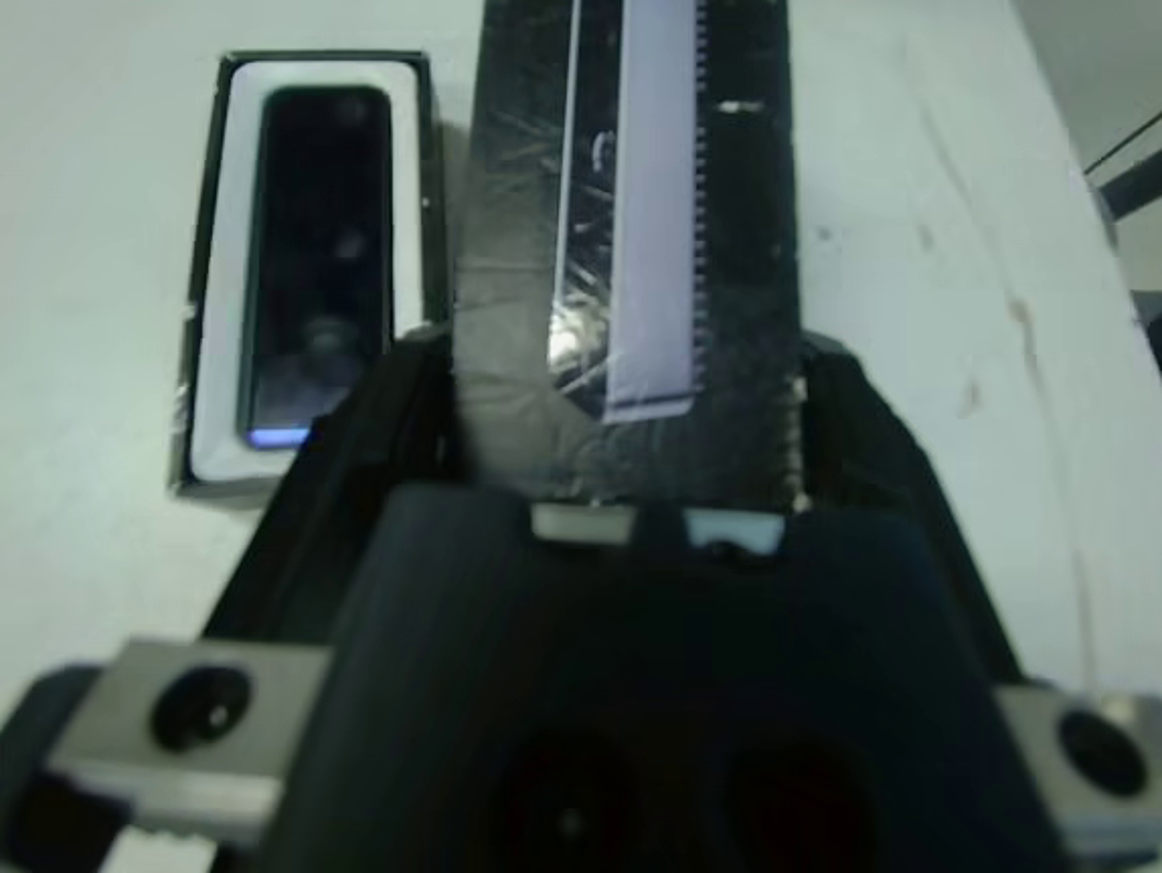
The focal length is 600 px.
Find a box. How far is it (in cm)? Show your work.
Pixel: (628, 321)
Endpoints: (466, 205), (792, 205)
Size in the image = 792 - 466 = 326 px
True size ≈ 5.4 cm
Distance = focal length × true size / size in the image = 600 × 5.4 / 326 = 9.9 cm
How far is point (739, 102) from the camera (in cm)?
10.3
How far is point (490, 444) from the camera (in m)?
0.09
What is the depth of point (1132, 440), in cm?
18.7
